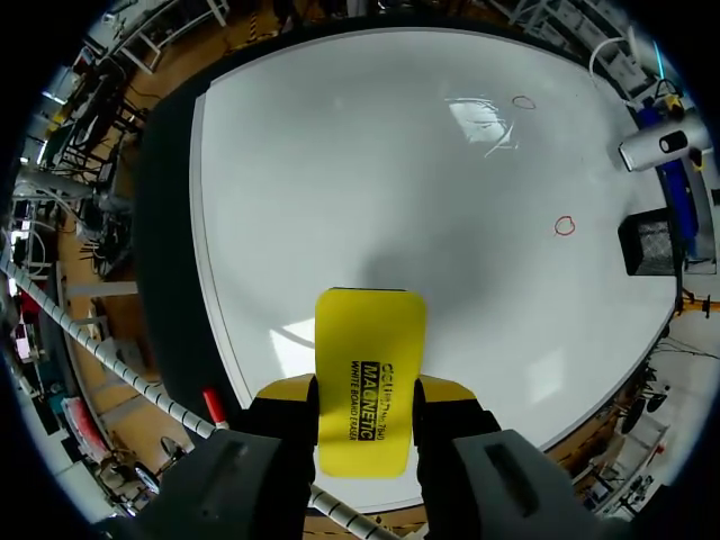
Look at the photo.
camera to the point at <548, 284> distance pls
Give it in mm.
178
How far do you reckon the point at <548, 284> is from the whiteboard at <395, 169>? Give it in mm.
178
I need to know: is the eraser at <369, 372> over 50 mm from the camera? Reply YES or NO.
YES
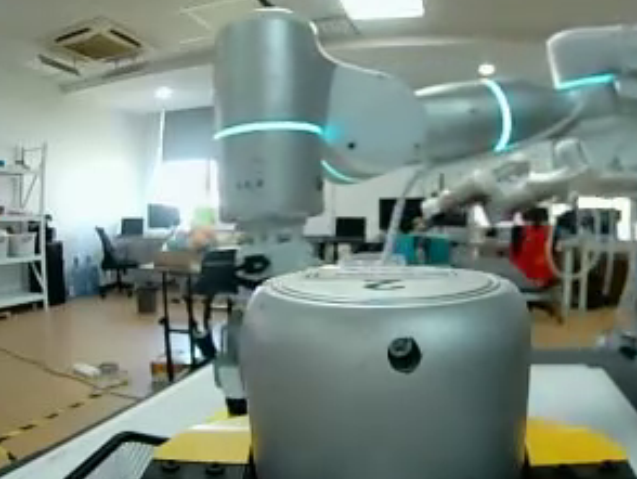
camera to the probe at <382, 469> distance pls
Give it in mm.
67
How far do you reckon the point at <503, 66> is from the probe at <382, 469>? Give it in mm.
4655
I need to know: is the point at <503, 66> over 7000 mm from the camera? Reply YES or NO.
NO
